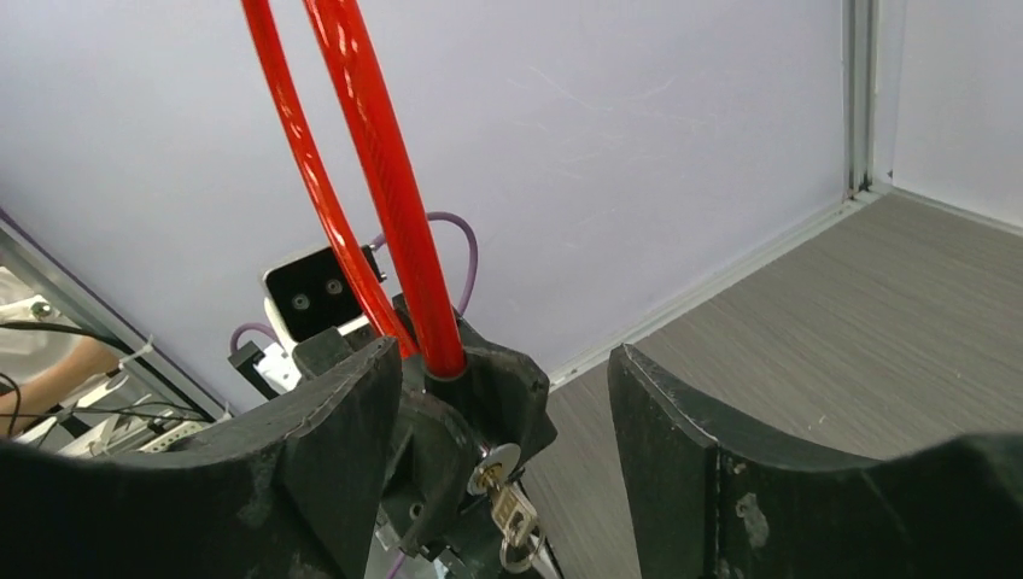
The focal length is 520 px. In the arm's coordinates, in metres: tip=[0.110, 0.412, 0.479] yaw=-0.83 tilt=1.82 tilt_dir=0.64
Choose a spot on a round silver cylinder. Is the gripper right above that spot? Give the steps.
Round silver cylinder: pixel (495, 458)
Where the gripper would land: (525, 390)
Gap right in the image: about -0.022 m
Gap up in the image: about 0.003 m
Image right, in the arm's axes = (cos(yaw), sin(yaw)) = (cos(-0.83), sin(-0.83)) = (0.675, -0.738)
Image up, in the arm's axes = (-sin(yaw), cos(yaw)) = (0.738, 0.675)
Move = gap right * image right + gap up * image up = -0.022 * (0.675, -0.738) + 0.003 * (0.738, 0.675) = (-0.013, 0.018) m
Goal = tip + move = (0.110, 0.412) + (-0.013, 0.018) = (0.097, 0.430) m
Distance to move = sqrt((-0.013)^2 + 0.018^2) = 0.022 m
Lined up (within 0.02 m)? 0.022 >= 0.02, so no
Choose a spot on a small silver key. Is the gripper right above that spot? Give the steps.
Small silver key: pixel (513, 513)
Where the gripper would land: (525, 390)
Gap right in the image: about -0.022 m
Gap up in the image: about -0.008 m
Image right, in the arm's axes = (cos(yaw), sin(yaw)) = (cos(-0.83), sin(-0.83)) = (0.675, -0.738)
Image up, in the arm's axes = (-sin(yaw), cos(yaw)) = (0.738, 0.675)
Move = gap right * image right + gap up * image up = -0.022 * (0.675, -0.738) + (-0.008) * (0.738, 0.675) = (-0.021, 0.011) m
Goal = tip + move = (0.110, 0.412) + (-0.021, 0.011) = (0.089, 0.423) m
Distance to move = sqrt((-0.021)^2 + 0.011^2) = 0.024 m
Lined up (within 0.02 m)? 0.024 >= 0.02, so no
